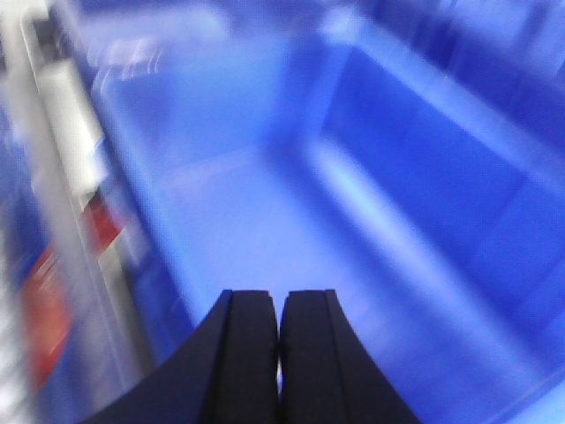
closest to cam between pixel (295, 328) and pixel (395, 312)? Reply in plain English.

Pixel (295, 328), it seems.

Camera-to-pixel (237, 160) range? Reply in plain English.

The depth is 0.565 m.

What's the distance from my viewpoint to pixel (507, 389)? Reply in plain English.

Somewhere near 0.403 m.

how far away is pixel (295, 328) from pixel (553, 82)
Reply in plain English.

About 0.564 m, straight-line.

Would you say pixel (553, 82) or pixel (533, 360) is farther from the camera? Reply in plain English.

Pixel (553, 82) is the more distant one.

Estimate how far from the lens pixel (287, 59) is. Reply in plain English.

About 0.535 m from the camera.

